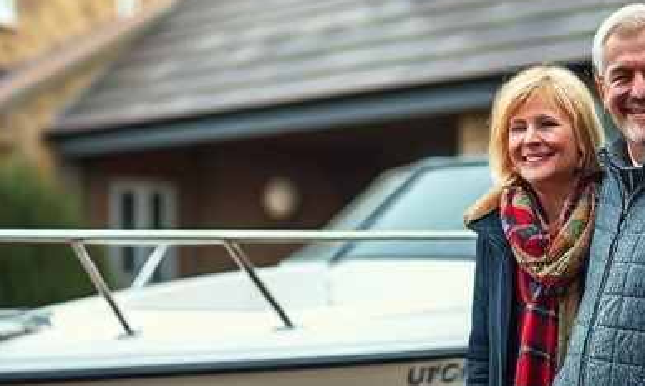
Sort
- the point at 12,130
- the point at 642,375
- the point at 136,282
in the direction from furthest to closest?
the point at 12,130 > the point at 136,282 > the point at 642,375

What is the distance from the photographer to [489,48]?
1079 cm

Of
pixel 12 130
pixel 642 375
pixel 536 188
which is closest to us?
pixel 642 375

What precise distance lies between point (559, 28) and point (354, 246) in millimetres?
4637

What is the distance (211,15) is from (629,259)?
12.3 m

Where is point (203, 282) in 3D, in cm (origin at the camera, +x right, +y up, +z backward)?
(-53, -40, -616)

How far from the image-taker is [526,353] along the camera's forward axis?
3008mm

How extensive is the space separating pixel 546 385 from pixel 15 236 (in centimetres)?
209

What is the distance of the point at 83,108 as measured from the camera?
14.5 m

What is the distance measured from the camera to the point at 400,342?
199 inches

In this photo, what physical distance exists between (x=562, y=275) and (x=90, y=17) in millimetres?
14152

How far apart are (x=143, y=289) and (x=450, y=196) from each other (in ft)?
4.81

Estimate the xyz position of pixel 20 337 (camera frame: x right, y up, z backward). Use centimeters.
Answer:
(-105, -51, -491)

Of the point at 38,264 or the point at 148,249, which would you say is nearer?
the point at 38,264

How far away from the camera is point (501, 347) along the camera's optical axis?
10.1 ft

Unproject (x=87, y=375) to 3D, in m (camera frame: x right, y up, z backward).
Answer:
(-0.79, -0.62, -4.73)

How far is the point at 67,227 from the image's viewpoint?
38.2 feet

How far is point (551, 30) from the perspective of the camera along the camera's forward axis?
10545 millimetres

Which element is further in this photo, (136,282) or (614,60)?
(136,282)

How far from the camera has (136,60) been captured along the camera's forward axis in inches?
585

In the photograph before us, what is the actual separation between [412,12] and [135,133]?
331 centimetres

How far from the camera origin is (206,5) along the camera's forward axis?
1497cm
